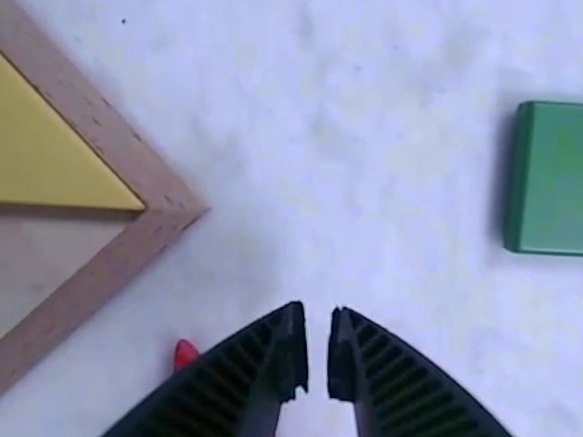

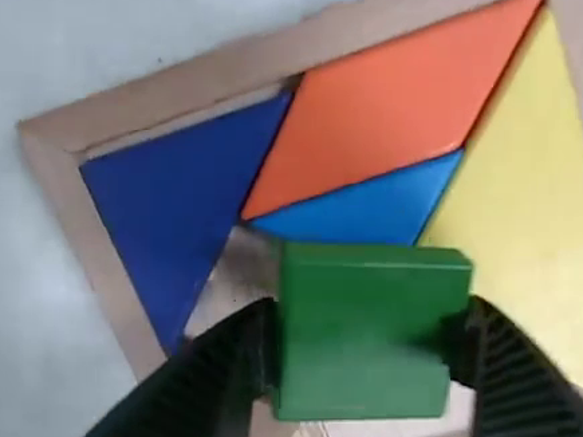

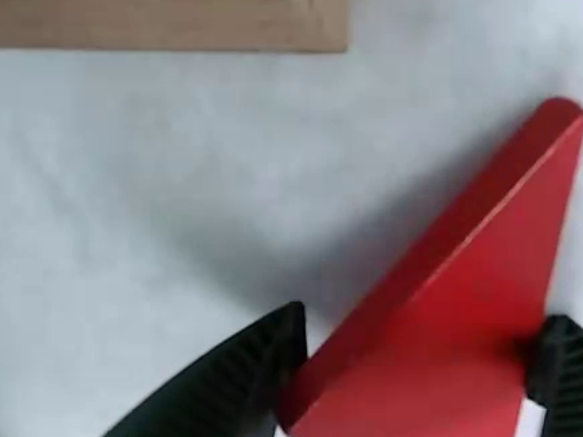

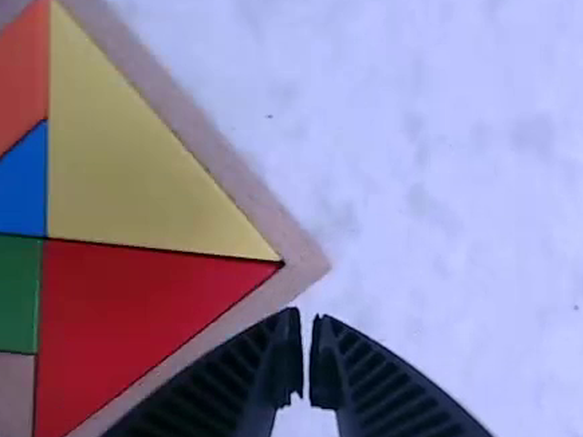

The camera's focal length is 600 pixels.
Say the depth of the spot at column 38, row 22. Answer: From the lens, the spot at column 38, row 22 is about 17.0cm away.
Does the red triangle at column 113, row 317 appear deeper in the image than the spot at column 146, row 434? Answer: yes
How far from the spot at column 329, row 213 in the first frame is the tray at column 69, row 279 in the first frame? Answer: Measured in 3D, the distance from the tray at column 69, row 279 in the first frame to the spot at column 329, row 213 in the first frame is 6.3cm.
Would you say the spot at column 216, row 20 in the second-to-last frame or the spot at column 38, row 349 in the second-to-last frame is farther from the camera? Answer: Ranking the spot at column 216, row 20 in the second-to-last frame and the spot at column 38, row 349 in the second-to-last frame by depth, the farther comes out as the spot at column 38, row 349 in the second-to-last frame.
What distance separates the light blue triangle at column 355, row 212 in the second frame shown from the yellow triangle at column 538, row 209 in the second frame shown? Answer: As the crow flies, the light blue triangle at column 355, row 212 in the second frame shown to the yellow triangle at column 538, row 209 in the second frame shown is 3.8cm.
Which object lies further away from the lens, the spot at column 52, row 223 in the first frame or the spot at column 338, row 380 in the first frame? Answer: Comparing the spot at column 338, row 380 in the first frame and the spot at column 52, row 223 in the first frame, the more distant object is the spot at column 52, row 223 in the first frame.
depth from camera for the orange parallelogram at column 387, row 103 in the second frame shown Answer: The picture puts the orange parallelogram at column 387, row 103 in the second frame shown at a depth of 12.1cm.
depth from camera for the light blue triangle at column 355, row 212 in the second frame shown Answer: Measured from the camera, the light blue triangle at column 355, row 212 in the second frame shown is 12.7cm away.
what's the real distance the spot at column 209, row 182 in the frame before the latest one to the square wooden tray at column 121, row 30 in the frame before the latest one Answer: The actual distance between the spot at column 209, row 182 in the frame before the latest one and the square wooden tray at column 121, row 30 in the frame before the latest one is close to 2.9cm.
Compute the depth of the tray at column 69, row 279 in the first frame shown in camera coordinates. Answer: From where the picture was taken, the tray at column 69, row 279 in the first frame shown is about 14.7cm away.
